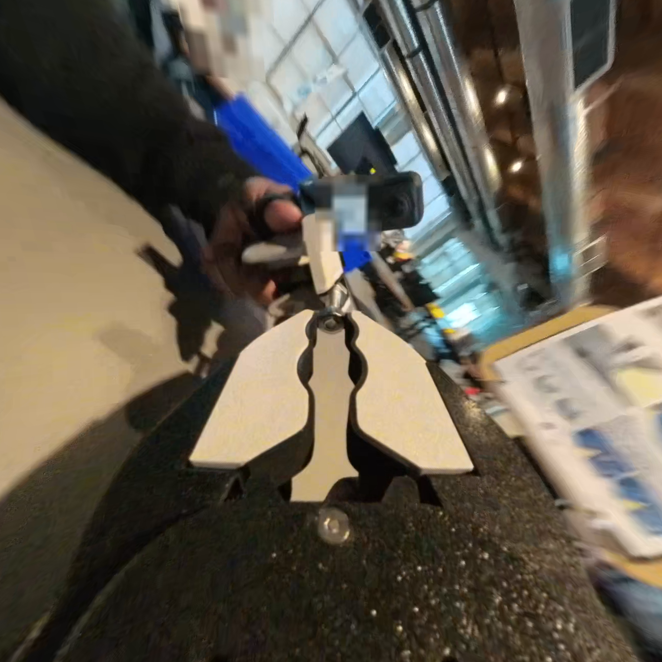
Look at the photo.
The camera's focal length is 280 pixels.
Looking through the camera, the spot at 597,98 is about 8 feet away.
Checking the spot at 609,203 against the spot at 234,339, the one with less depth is the spot at 234,339.
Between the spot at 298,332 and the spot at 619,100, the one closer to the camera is the spot at 298,332.
